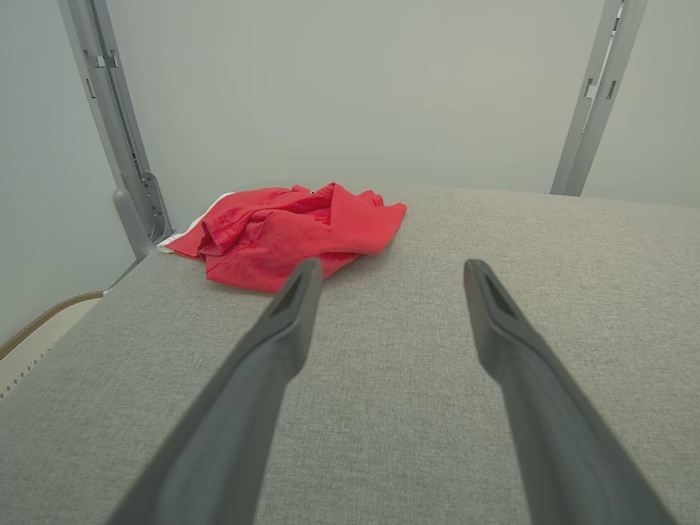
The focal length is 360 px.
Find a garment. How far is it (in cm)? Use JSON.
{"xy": [273, 227], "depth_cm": 28.0}
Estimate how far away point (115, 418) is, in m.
0.213
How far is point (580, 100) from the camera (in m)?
0.723
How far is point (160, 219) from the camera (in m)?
0.925
